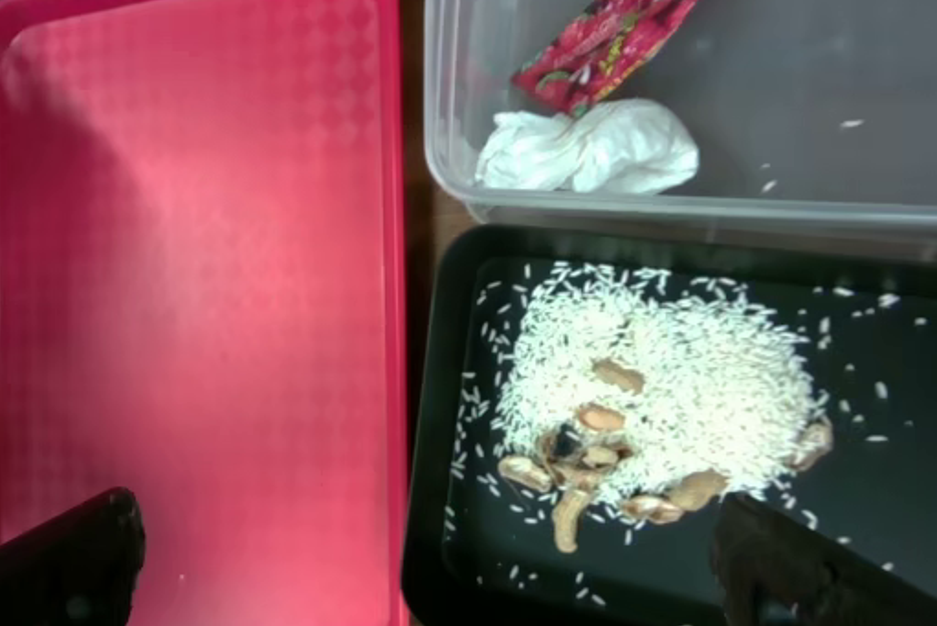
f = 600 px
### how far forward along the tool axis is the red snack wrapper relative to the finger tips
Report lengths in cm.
Around 21.2 centimeters

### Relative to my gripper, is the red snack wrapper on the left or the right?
Right

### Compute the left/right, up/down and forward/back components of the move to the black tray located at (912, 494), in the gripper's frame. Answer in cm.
Right: 20.4 centimeters, down: 10.6 centimeters and forward: 12.2 centimeters

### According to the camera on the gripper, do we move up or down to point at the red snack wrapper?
Up

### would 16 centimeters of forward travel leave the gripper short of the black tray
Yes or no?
No

